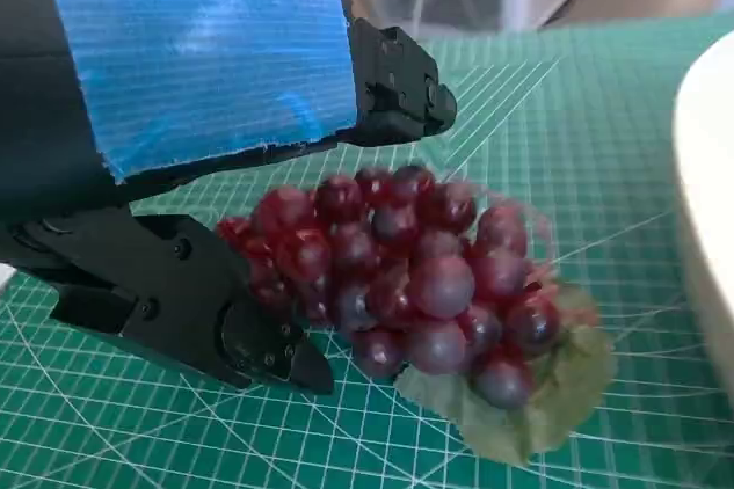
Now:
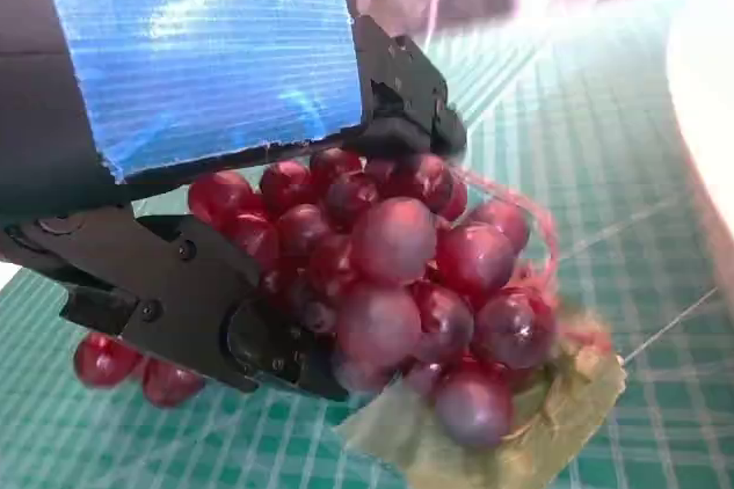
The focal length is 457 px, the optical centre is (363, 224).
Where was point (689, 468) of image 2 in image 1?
[654, 418]
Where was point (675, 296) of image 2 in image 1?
[652, 295]
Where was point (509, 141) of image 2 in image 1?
[519, 151]
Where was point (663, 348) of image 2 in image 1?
[641, 336]
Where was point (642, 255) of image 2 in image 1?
[628, 262]
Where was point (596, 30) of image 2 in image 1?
[594, 49]
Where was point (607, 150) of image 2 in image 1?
[602, 168]
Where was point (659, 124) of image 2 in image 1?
[645, 149]
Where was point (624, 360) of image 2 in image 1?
[612, 343]
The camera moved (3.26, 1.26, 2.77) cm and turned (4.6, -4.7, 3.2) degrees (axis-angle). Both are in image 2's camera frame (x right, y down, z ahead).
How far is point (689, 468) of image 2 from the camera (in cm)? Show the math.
Match in image 1: (654, 418)
Lens distortion: small
With the camera's turn undone = (654, 418) rotated by (-4.6, 4.7, -3.2) degrees = (735, 457)
Parallax in x = 735 - 689 = 46 px
Pixels from centre = 735 - 363 = 372 px
Depth = (focal length * move right - pixels from centre * move ahead) / parallax = (457 * 3.26 - 372 * 2.77) / 46 = (1489.82 - 1030.44) / 46 = 459.38 / 46 = 10.0 cm
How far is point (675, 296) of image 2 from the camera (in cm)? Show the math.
Match in image 1: (652, 295)
Lens distortion: small
With the camera's turn undone = (652, 295) rotated by (-4.6, 4.7, -3.2) degrees = (717, 320)
Parallax in x = 717 - 675 = 42 px
Pixels from centre = 717 - 363 = 354 px
Depth = (focal length * move right - pixels from centre * move ahead) / parallax = (457 * 3.26 - 354 * 2.77) / 42 = (1489.82 - 980.58) / 42 = 509.24 / 42 = 12.1 cm
